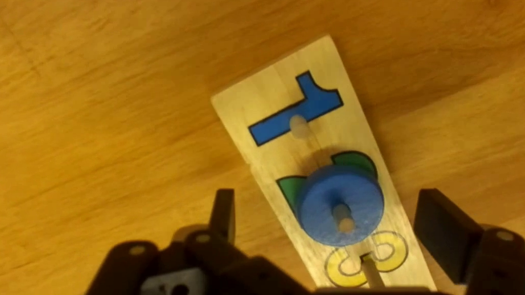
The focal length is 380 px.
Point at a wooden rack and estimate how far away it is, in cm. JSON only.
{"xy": [351, 136], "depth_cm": 16.6}
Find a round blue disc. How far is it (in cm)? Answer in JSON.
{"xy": [319, 213], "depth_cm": 16.3}
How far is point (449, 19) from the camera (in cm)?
15.5
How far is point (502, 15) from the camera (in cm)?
15.5
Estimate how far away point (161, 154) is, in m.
0.173
